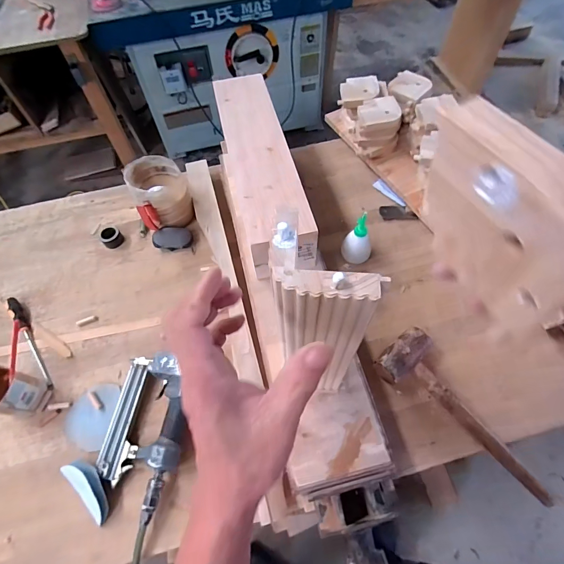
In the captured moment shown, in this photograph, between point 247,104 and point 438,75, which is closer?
point 247,104

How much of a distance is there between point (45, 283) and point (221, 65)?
1.273 meters

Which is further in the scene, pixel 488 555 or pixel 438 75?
pixel 438 75

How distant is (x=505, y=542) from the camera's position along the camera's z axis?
3.754ft

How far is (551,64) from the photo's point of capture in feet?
6.649

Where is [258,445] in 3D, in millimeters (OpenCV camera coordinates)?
(-14, 100, 213)

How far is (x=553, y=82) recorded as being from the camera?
1.832 meters

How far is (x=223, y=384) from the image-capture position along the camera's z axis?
21.8 cm

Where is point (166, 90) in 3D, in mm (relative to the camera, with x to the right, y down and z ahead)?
(-532, -881, 1597)

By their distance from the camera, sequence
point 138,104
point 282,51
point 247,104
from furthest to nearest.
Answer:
point 138,104, point 282,51, point 247,104

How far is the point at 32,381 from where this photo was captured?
627 millimetres

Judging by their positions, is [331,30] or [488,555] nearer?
[488,555]

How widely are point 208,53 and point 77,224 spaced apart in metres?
1.081

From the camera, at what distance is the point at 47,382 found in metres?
0.657

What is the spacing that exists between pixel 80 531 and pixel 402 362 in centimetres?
59.4

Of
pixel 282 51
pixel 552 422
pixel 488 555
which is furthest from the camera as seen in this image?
pixel 282 51

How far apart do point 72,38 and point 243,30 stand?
66.1 cm

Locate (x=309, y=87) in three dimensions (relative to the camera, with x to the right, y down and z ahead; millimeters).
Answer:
(140, -974, 1742)

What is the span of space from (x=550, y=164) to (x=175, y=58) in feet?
5.675

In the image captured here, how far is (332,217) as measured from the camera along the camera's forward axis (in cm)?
84.8

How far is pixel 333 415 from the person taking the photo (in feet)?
1.842

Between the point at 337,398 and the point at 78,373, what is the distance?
1.623ft

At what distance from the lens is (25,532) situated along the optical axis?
21.45 inches
